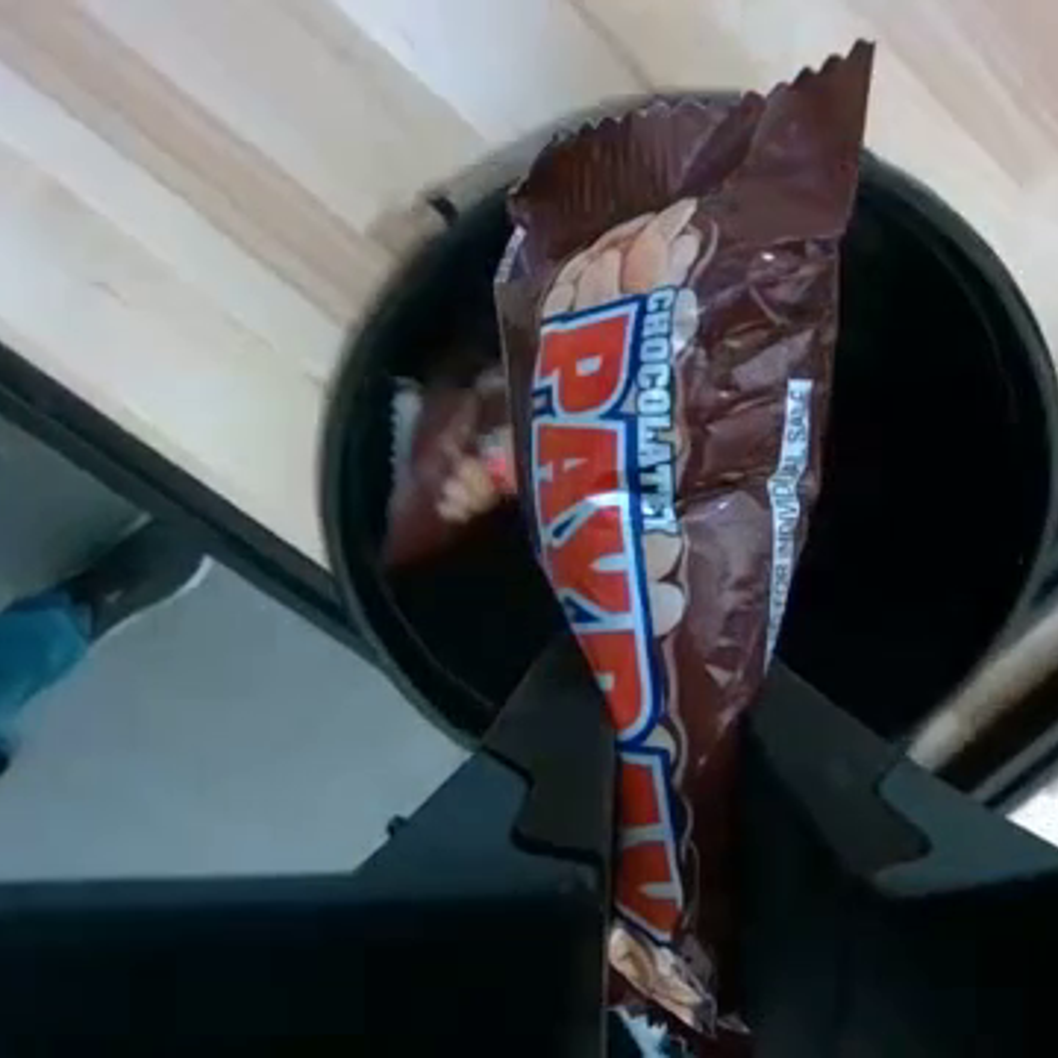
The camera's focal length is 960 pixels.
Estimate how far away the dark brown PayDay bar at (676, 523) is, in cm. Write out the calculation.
Actual size ~ 2.5 cm
Opposite edges: (527, 504), (801, 540)
Size in the image = sqrt((801 - 527)**2 + (540 - 504)**2) = 276 px
Distance = focal length * actual size / size in the image = 960 * 2.5 / 276 = 8.7 cm
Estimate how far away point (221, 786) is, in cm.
136.6
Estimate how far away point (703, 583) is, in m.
0.082
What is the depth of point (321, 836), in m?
1.409
